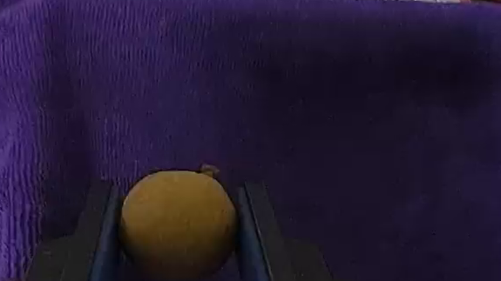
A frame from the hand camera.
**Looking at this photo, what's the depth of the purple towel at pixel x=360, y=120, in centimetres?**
17.5 centimetres

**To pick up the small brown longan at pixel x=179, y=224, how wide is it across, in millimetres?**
24 millimetres

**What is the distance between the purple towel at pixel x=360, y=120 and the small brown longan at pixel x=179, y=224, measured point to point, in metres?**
0.096 metres

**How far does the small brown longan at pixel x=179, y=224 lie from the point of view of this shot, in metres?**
0.102 metres

